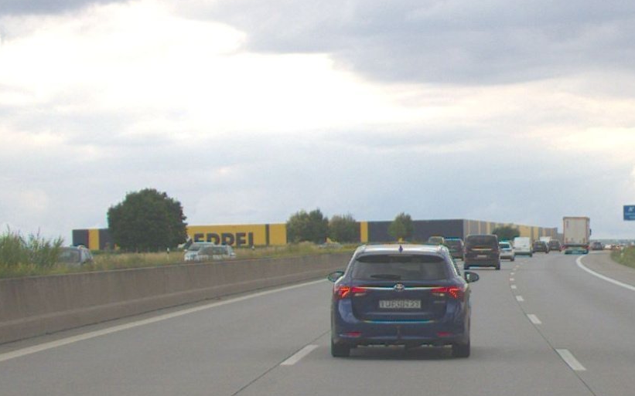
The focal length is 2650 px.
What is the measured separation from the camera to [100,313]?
45.2 metres

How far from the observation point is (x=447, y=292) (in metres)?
31.4

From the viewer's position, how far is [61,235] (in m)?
43.2

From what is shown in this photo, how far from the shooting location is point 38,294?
130ft

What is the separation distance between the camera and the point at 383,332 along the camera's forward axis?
3142cm
